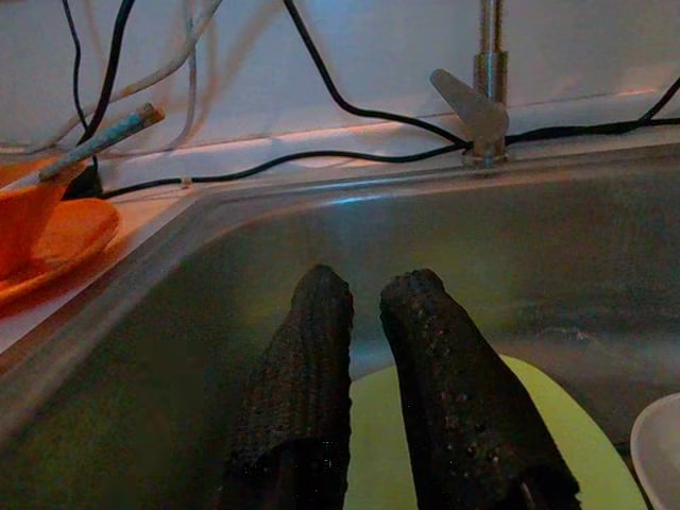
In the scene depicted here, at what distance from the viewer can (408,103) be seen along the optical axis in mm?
398

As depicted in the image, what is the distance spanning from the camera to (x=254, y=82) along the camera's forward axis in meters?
0.404

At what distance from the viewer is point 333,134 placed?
1.362 ft

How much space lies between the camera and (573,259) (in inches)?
13.65

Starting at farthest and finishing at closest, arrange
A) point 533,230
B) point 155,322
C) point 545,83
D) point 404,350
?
point 545,83 > point 533,230 > point 155,322 > point 404,350

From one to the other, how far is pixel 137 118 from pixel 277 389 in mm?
213

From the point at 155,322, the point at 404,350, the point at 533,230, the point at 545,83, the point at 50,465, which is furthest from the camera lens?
the point at 545,83

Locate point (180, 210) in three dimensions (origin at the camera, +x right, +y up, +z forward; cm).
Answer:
(-13.7, 3.4, 36.6)

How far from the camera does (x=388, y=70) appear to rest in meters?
0.387

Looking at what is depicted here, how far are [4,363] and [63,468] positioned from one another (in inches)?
2.25

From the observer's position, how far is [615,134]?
1.246 feet

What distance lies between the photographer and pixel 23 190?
23.3cm

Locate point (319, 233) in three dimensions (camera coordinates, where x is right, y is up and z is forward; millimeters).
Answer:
(-16, 14, 347)

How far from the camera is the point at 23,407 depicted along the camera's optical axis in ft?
0.537

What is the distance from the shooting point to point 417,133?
40.0 cm

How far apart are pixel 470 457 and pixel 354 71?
0.386 meters

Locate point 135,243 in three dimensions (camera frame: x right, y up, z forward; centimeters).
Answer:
(-14.9, 0.5, 30.9)

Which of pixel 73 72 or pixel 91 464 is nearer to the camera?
pixel 91 464

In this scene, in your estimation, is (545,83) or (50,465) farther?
(545,83)

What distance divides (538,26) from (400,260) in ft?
0.789

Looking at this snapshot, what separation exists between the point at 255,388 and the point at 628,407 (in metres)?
0.341

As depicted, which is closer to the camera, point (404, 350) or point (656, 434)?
point (404, 350)

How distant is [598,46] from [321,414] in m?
0.440
